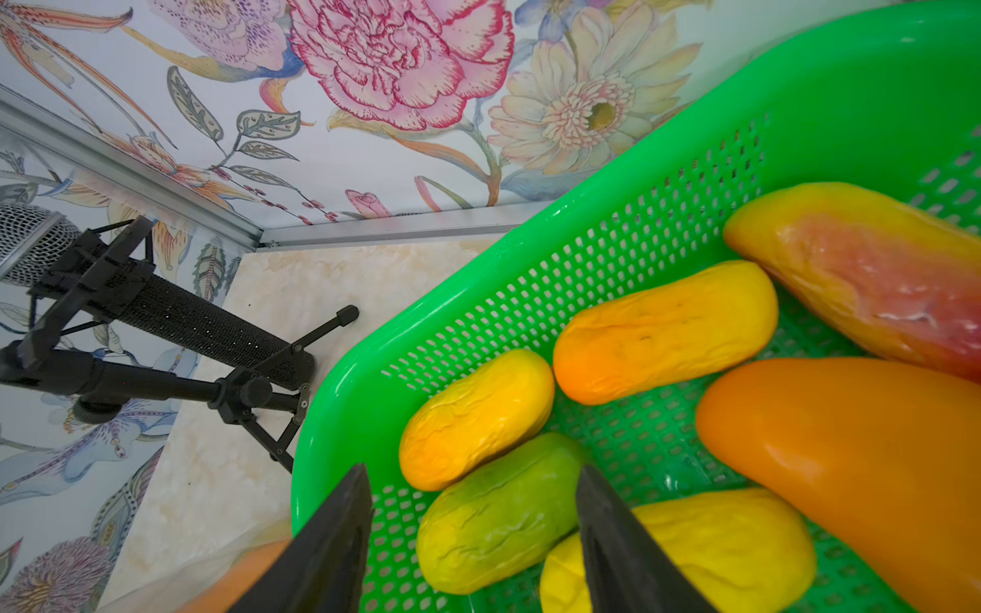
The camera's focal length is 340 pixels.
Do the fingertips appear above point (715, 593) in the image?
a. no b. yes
b. yes
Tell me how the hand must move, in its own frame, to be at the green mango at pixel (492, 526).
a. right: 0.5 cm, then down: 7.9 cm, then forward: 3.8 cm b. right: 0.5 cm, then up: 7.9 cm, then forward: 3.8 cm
a. right: 0.5 cm, then down: 7.9 cm, then forward: 3.8 cm
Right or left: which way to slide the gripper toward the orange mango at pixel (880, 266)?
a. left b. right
b. right
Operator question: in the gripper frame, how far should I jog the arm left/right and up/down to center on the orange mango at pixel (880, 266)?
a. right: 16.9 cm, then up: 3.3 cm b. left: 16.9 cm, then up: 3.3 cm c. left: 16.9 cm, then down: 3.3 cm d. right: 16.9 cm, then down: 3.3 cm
a. right: 16.9 cm, then up: 3.3 cm
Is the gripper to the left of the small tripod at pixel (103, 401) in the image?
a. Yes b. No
b. No
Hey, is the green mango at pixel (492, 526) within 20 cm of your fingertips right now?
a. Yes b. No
a. Yes
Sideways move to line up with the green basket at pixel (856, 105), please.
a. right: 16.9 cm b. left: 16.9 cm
a. right: 16.9 cm
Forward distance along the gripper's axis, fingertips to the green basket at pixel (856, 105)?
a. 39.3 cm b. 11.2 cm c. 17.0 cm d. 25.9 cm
b. 11.2 cm
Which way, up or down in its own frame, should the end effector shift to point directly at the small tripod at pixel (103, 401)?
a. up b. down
b. down
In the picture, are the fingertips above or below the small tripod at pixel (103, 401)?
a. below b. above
a. below
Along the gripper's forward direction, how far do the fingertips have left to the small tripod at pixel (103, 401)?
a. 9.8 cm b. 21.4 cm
a. 9.8 cm
